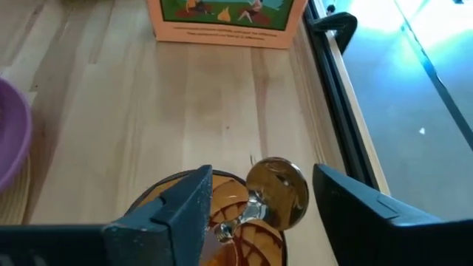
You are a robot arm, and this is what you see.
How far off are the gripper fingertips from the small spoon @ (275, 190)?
Something like 1 cm.

